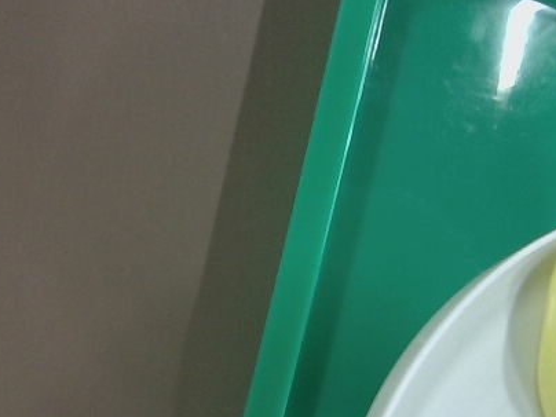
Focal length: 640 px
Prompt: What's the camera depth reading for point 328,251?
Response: 25.2 centimeters

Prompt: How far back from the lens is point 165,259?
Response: 23.8 centimeters

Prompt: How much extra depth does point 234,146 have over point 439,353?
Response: 8.2 centimeters

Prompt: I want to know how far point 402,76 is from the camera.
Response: 25.6 centimeters

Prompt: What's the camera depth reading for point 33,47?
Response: 22.3 centimeters

